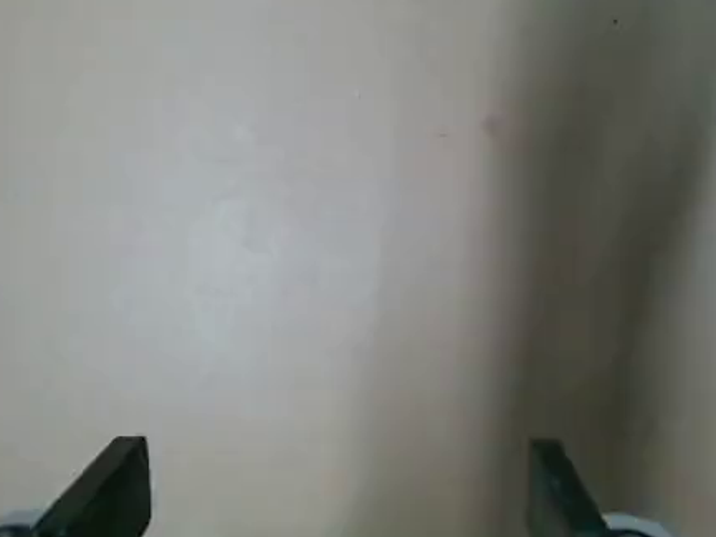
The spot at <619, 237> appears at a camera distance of 0.592m.
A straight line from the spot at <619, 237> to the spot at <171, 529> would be 0.551m long.
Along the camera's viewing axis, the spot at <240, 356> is 0.643m out.
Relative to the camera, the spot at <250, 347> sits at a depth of 0.640m.
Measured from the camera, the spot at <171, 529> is 0.700m away.
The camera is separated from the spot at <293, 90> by 0.574m.
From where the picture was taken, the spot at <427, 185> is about 0.590m away.
